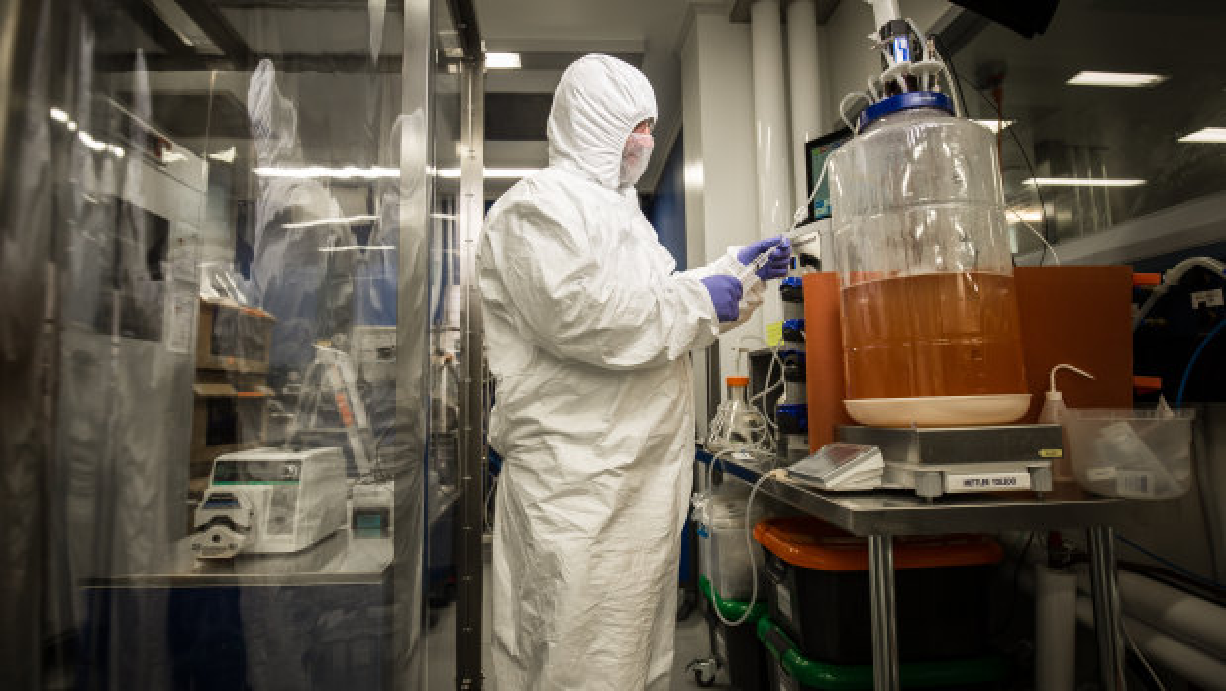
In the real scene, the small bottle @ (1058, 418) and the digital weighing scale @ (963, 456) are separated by 0.27 m, point to point.
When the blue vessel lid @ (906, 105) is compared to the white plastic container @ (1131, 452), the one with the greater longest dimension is the white plastic container.
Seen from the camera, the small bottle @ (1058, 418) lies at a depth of 1.29 m.
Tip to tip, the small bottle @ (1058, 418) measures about 0.23 m.
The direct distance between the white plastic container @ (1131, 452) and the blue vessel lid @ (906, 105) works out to 0.75 m.
